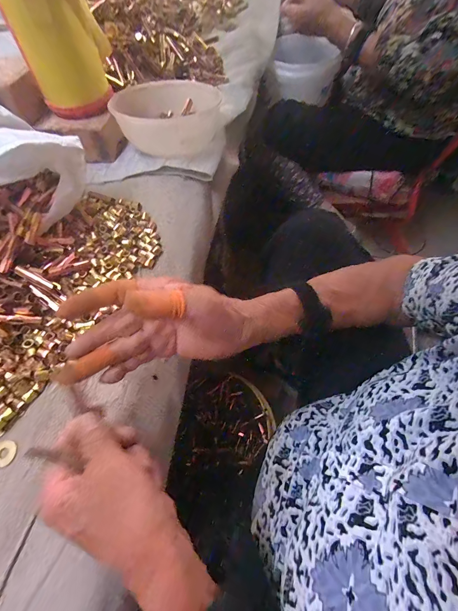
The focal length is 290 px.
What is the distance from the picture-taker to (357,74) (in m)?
0.62

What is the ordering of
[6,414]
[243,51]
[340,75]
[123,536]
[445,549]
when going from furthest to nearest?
[340,75] → [243,51] → [6,414] → [123,536] → [445,549]

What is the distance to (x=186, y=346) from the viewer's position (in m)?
0.26

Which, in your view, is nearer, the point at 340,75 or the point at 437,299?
the point at 437,299

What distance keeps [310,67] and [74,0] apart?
1.705 ft

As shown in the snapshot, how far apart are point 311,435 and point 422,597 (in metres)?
0.15

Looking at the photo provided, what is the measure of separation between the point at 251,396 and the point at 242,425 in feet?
0.17

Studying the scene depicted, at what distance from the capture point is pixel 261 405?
1.665 ft

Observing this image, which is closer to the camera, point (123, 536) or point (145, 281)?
point (123, 536)

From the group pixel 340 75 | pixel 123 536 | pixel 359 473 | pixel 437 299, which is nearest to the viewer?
pixel 123 536

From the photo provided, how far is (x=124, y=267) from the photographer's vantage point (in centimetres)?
34.5

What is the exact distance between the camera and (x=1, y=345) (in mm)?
293

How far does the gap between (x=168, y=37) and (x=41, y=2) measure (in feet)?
0.90

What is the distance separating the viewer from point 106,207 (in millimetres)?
387

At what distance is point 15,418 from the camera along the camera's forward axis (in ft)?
0.90

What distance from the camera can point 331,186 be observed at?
784mm

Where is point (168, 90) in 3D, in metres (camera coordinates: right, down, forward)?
(-0.090, -0.326, 0.439)

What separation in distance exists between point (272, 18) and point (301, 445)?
91.3 centimetres

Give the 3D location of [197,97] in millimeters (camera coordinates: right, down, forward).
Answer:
(-47, -316, 438)

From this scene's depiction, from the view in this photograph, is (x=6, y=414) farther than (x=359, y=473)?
Yes

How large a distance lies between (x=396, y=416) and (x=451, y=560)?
88mm

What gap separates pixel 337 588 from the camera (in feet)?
0.60

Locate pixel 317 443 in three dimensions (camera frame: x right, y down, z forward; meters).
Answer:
(0.089, 0.138, 0.288)
